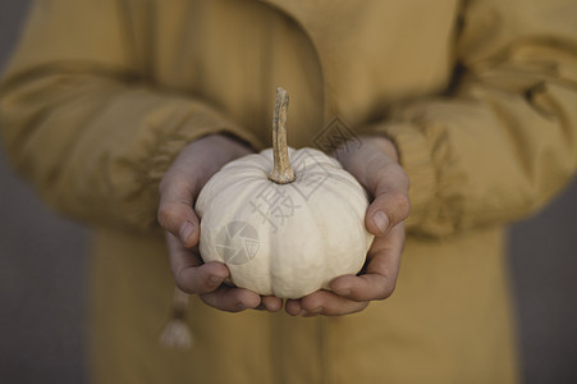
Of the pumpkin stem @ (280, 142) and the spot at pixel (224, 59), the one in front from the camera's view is the pumpkin stem @ (280, 142).
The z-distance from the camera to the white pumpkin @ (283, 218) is forty-six centimetres.
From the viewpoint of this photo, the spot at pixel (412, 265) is fifty-eight centimetres away.
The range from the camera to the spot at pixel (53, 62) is sixty-one centimetres.
